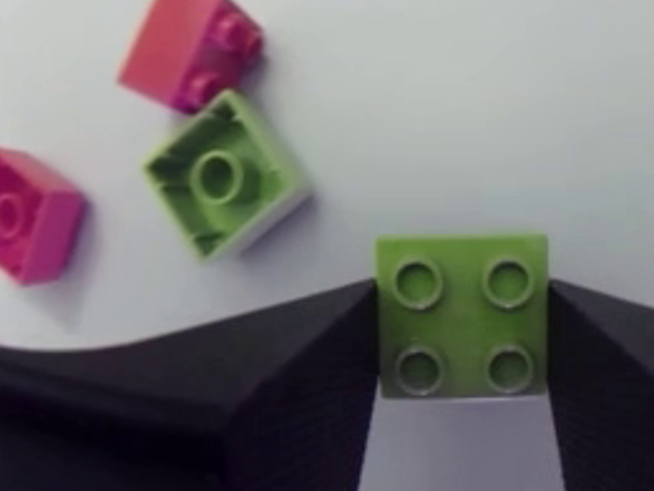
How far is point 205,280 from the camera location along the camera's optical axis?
6.58 inches

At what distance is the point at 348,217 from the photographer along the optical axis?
15.6 cm

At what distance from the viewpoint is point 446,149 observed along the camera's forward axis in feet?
0.490

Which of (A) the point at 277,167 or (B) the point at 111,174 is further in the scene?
(B) the point at 111,174

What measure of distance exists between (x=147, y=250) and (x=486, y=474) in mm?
119

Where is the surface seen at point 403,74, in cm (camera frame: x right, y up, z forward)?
(2.0, 4.7, 15.0)

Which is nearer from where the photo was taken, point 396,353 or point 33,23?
point 396,353

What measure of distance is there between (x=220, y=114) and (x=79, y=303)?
8.5cm

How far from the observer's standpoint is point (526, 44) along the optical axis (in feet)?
0.466

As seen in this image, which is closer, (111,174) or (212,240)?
(212,240)

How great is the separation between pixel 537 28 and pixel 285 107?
7.5 centimetres

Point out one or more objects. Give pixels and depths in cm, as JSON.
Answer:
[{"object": "red brick", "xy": [192, 44], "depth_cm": 13.2}, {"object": "magenta brick", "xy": [21, 215], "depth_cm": 15.9}, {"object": "lime brick", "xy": [464, 316], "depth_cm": 10.7}]

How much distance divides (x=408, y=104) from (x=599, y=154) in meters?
0.055

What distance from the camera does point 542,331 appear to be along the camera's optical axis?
10.4 centimetres

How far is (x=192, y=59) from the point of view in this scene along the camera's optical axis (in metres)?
0.132

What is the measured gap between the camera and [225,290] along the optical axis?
166 millimetres

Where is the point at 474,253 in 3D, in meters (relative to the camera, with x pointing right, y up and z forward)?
(0.028, -0.002, 0.106)

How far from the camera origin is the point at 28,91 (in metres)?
0.180
